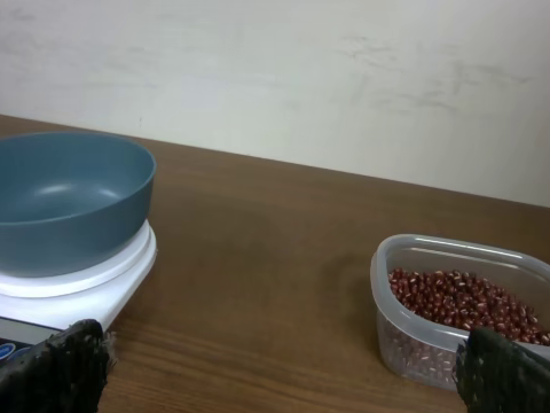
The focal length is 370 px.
Estimate how far from the lens the surface at [410, 397] is. Give it in cm. Answer in JSON.
=> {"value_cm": 27.3}
Estimate how far from the lens the surface at [400, 157] is. Give it in cm. Answer in JSON.
=> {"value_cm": 59.2}
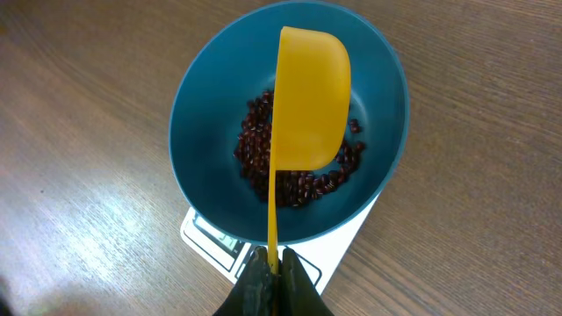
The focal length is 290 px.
Estimate how far from the lens the surface at [79, 190] is. Give it in cm. Answer in JSON.
=> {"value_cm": 38.5}
Estimate how far from the lens the surface at [486, 188] is. Give it in cm. Answer in JSON.
=> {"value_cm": 22.9}
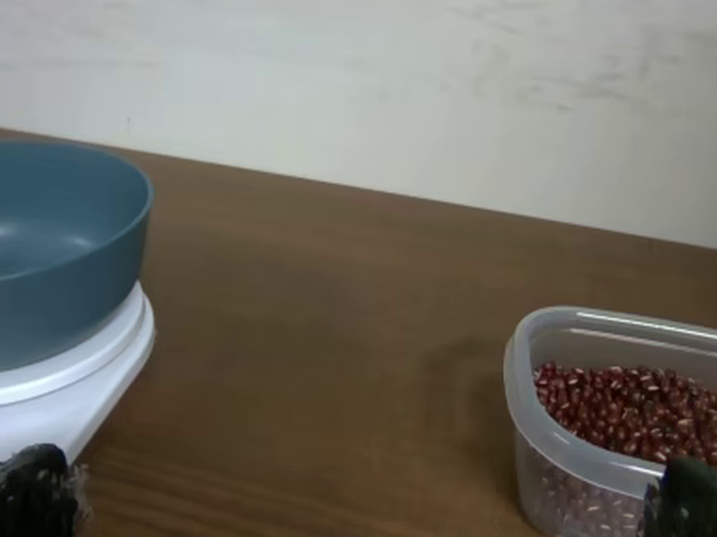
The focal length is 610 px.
Estimate how far from the lens the surface at [644, 111] is. Give it in cm. Answer in JSON.
=> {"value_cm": 54.7}
Estimate how far from the lens the surface at [343, 290] is. Give it in cm. Answer in JSON.
=> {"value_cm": 46.2}
